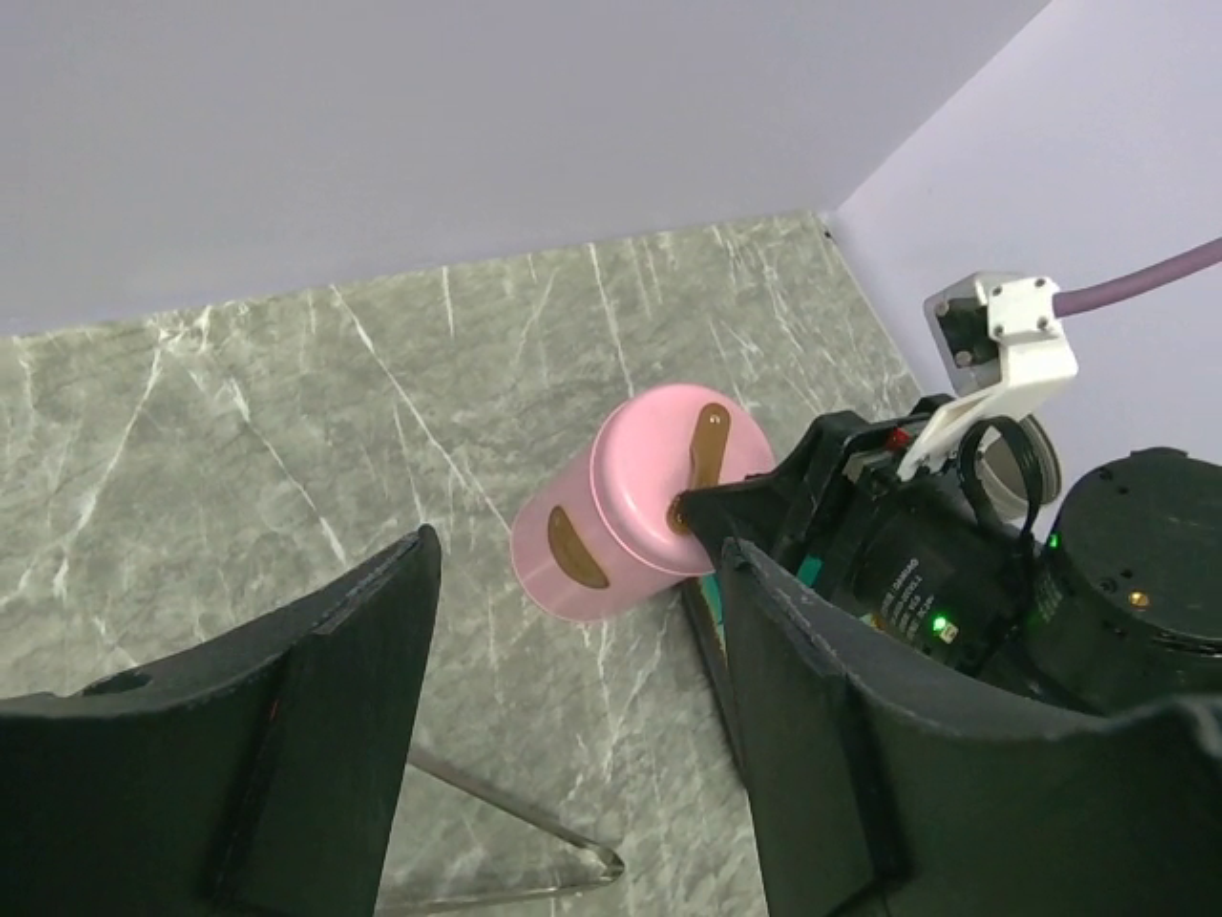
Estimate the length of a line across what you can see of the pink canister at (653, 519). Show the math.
Physical span ≈ 9.9 cm
Edges: (582, 451), (709, 572)
Span in the image = sqrt((709 - 582)^2 + (572 - 451)^2) = 175 px
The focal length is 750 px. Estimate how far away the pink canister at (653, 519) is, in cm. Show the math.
Depth = focal length * physical span / span in the image = 750 * 9.9 / 175 = 42.4 cm
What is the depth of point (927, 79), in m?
0.71
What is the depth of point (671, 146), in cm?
61.4
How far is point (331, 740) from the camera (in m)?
0.10
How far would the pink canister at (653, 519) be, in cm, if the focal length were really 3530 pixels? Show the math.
Depth = focal length * physical span / span in the image = 3530 * 9.9 / 175 = 199.7 cm
